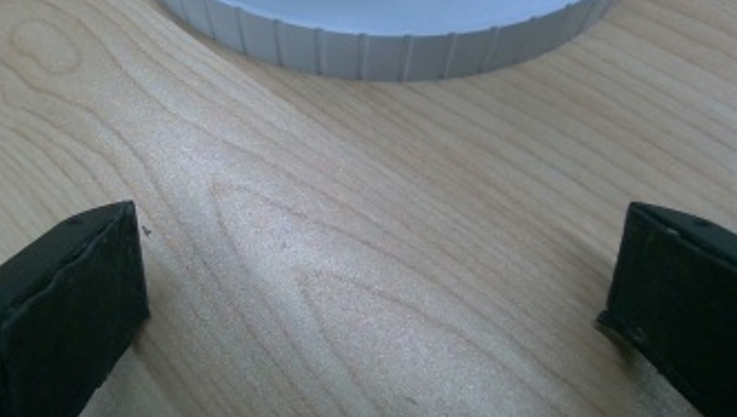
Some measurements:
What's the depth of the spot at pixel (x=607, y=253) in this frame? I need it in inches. The distance from the camera to the spot at pixel (x=607, y=253) comes out to 4.1 in.
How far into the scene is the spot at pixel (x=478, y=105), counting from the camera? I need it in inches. Looking through the camera, the spot at pixel (x=478, y=105) is about 4.7 in away.
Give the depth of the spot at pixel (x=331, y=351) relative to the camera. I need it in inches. From the viewpoint of this photo, the spot at pixel (x=331, y=351) is 3.6 in away.
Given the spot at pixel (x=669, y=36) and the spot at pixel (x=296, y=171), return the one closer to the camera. Between the spot at pixel (x=296, y=171) and the spot at pixel (x=669, y=36), the nearer to the camera turns out to be the spot at pixel (x=296, y=171).
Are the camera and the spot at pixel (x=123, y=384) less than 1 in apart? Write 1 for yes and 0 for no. 0
